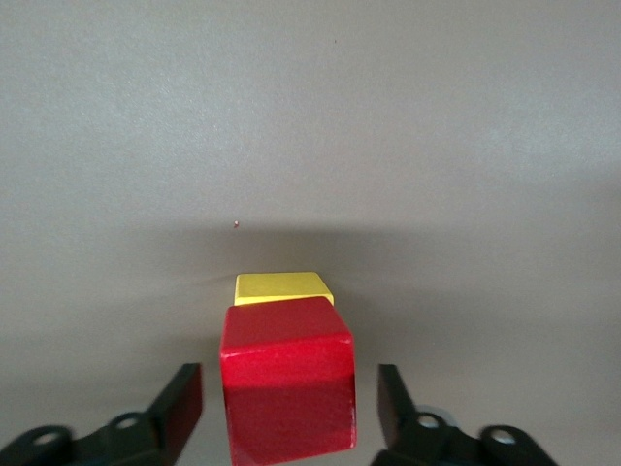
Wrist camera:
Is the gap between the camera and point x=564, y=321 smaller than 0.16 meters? no
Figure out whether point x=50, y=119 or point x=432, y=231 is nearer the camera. point x=50, y=119
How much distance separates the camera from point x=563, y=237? 0.268 meters
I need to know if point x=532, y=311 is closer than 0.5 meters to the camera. yes
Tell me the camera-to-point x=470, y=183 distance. 0.248 meters
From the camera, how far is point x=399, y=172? 0.237 meters
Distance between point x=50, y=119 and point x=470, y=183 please 0.249 meters
